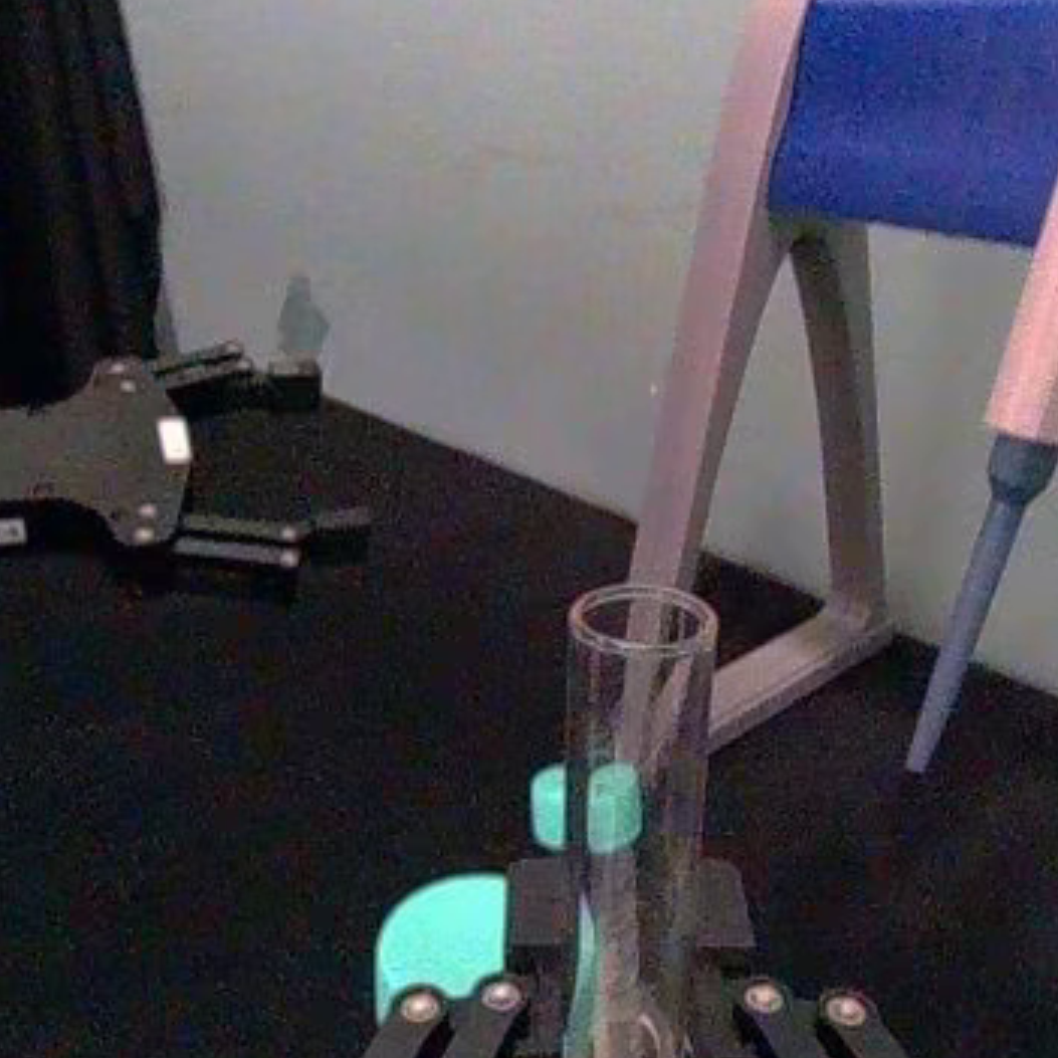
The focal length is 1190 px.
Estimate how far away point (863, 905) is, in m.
0.38
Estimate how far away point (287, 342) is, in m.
0.88
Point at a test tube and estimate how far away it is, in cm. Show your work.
Position in the image: (625, 1023)
Edge pixels: (567, 857), (694, 864)
Apparent size = √((694 − 567)² + (864 − 857)²) = 127 px
True size ≈ 1.5 cm
Distance from the camera = focal length × true size ÷ apparent size = 1190 × 1.5 ÷ 127 = 14.1 cm
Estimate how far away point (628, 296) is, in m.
0.61
